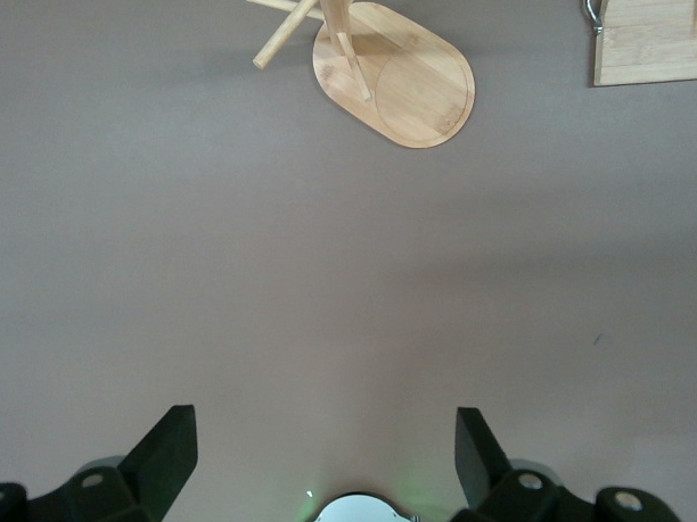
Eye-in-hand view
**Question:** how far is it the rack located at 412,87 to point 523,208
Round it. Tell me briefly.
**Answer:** The distance is about 22 cm.

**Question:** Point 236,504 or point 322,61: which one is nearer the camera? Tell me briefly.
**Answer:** That would be point 322,61.

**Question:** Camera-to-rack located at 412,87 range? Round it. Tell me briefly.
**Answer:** It's roughly 57 cm from the lens.

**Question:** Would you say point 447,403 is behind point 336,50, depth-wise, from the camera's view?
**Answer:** Yes

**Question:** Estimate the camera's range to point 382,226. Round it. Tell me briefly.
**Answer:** Roughly 62 cm.

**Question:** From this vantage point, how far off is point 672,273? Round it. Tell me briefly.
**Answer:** 63 cm.

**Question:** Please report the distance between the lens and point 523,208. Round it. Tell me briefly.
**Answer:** About 61 cm.

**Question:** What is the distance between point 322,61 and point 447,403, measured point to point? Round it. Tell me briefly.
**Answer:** That's roughly 52 cm.

